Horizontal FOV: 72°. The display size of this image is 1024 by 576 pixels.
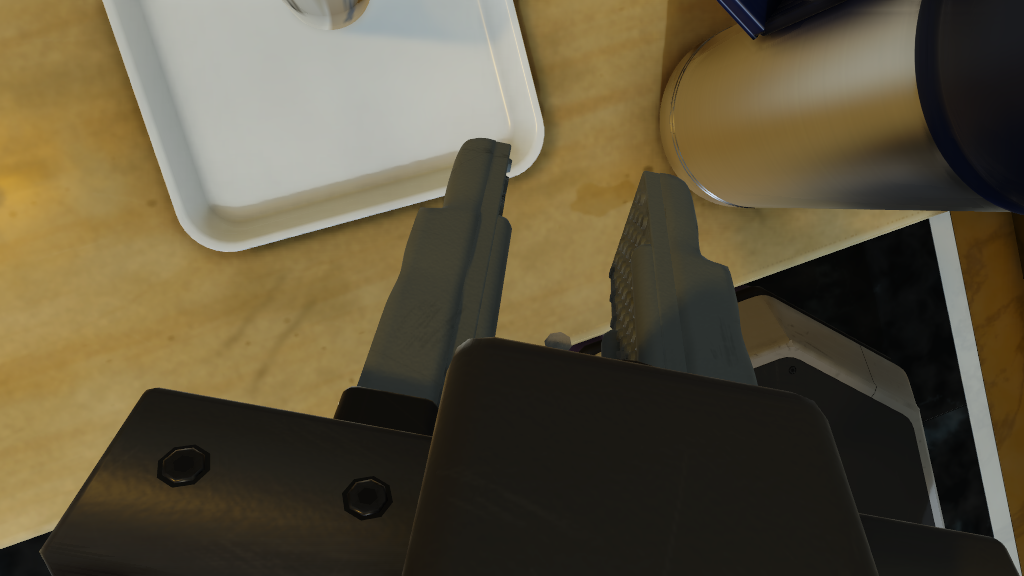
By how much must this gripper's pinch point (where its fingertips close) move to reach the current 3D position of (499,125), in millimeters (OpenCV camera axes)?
(-19, -78, 255)

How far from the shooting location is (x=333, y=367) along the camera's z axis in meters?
0.415

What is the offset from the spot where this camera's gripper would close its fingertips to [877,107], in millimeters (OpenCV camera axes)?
(116, -45, 87)

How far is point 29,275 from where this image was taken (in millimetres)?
380

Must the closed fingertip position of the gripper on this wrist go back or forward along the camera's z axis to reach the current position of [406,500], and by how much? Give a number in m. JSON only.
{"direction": "back", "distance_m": 0.088}

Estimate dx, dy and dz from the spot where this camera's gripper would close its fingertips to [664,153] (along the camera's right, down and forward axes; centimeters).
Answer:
(8.3, -6.6, 27.9)

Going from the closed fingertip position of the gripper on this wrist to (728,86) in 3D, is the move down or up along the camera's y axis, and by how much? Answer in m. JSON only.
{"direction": "up", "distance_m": 0.081}

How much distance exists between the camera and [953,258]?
101.8 cm

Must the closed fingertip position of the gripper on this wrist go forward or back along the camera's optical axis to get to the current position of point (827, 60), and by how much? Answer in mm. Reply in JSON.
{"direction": "forward", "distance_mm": 110}

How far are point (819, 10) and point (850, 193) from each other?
75 millimetres

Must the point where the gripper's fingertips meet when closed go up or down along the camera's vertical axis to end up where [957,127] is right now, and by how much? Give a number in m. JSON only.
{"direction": "up", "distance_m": 0.031}

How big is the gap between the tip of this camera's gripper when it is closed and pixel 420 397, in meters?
0.078

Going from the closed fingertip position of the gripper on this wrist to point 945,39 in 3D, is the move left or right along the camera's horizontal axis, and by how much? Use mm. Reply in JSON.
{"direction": "right", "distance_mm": 117}

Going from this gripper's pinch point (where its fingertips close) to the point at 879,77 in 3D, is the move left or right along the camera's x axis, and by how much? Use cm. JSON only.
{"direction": "right", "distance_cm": 11.4}

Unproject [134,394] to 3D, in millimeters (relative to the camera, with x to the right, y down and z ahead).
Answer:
(-214, 60, 397)

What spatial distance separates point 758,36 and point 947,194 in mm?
122

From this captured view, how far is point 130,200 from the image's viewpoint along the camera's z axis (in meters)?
0.385

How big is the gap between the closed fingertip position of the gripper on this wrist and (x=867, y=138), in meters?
0.159

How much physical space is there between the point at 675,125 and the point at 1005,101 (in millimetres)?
221

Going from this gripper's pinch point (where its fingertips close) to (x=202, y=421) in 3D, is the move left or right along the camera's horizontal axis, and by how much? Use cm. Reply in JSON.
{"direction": "left", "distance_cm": 4.3}
